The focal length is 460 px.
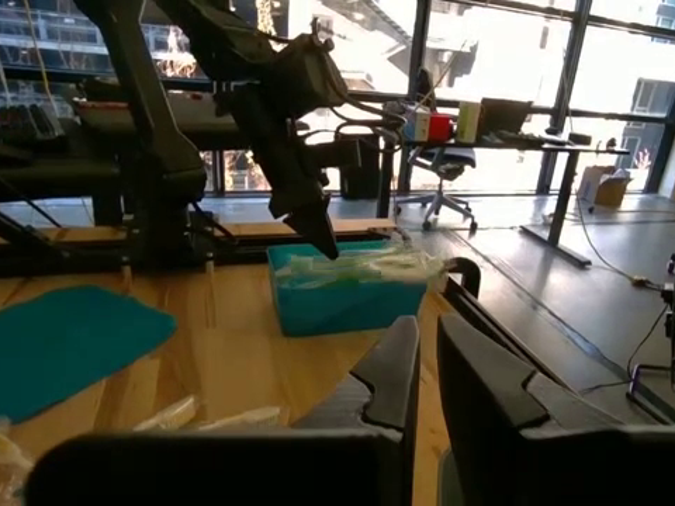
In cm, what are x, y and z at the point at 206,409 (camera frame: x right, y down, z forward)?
(-11.5, 14.0, 42.0)

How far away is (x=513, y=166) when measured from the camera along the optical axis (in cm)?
402.3

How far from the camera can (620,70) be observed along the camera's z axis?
399.2 centimetres

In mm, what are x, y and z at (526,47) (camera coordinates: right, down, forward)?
(1611, -1757, 3709)

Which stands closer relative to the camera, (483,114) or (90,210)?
(90,210)

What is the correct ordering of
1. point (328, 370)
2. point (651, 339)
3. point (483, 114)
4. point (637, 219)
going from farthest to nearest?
1. point (637, 219)
2. point (483, 114)
3. point (651, 339)
4. point (328, 370)

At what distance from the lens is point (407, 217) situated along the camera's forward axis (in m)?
3.549

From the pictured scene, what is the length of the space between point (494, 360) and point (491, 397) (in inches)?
0.52

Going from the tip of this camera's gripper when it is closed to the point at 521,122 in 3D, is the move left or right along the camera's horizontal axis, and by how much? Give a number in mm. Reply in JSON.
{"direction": "right", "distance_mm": 1067}

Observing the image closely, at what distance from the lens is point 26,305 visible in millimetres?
566

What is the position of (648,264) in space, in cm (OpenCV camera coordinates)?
(216.6, 8.4, 293.3)

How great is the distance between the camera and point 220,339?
523 millimetres

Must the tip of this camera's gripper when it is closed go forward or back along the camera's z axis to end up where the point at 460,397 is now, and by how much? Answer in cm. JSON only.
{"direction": "back", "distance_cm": 2.7}

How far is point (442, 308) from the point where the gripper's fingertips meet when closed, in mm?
518

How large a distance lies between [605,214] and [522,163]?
2.964 ft

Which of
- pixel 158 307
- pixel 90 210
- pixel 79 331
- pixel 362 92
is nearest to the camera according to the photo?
pixel 79 331

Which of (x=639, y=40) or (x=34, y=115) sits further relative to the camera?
(x=639, y=40)

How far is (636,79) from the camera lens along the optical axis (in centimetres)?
406.0

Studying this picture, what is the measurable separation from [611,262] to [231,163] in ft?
9.434

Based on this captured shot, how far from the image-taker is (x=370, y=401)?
64mm

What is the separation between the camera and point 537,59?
3.772m

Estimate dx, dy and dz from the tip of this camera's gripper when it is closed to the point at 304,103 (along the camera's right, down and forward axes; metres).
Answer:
(-0.055, -0.167, 0.353)

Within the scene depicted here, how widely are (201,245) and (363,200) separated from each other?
9.984 feet

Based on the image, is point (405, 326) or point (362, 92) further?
point (362, 92)

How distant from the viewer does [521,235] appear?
336.7 cm

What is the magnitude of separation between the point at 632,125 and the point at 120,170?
4.855 m

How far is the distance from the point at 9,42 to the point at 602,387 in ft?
12.763
